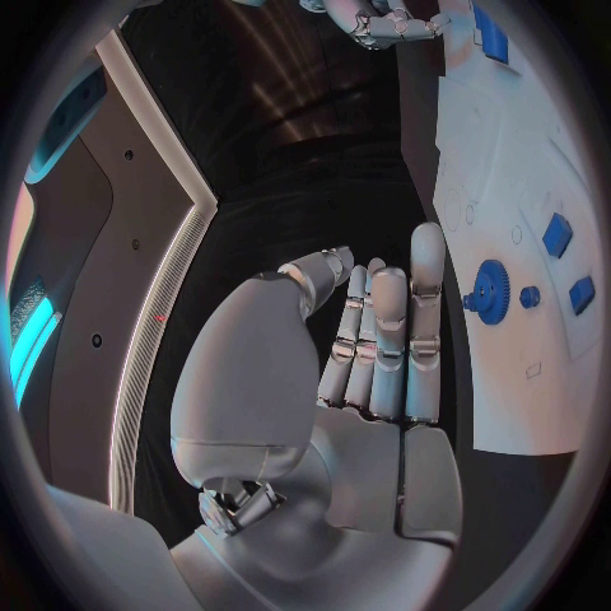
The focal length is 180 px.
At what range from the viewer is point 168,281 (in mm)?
1184

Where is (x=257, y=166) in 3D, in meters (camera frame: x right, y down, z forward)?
(-0.416, -0.933, 1.229)

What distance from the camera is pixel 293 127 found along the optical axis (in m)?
0.984

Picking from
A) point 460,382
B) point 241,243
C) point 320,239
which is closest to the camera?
point 460,382

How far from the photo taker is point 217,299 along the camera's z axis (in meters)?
1.073

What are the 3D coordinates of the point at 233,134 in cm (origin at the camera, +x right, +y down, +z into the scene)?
(-57.2, -106.2, 101.4)

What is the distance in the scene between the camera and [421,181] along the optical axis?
382 millimetres

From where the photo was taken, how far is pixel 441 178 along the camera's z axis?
26.6 centimetres

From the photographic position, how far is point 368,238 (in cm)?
87.1

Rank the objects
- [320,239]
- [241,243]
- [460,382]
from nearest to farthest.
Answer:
[460,382] → [320,239] → [241,243]

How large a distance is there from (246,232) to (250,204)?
0.256m

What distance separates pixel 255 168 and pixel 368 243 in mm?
1080

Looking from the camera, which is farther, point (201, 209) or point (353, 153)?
point (201, 209)

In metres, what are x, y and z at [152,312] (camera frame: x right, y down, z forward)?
(-1.267, 0.035, 1.079)

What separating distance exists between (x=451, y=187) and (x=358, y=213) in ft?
2.457

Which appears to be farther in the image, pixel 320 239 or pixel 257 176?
pixel 257 176

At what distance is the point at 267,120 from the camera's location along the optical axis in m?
0.944

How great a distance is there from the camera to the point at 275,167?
1233 millimetres

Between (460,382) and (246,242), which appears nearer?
(460,382)

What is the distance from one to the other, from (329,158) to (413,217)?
2.363ft

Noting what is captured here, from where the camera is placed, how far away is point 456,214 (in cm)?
23.7

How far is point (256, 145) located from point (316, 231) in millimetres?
789

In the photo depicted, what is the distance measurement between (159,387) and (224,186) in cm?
151.6
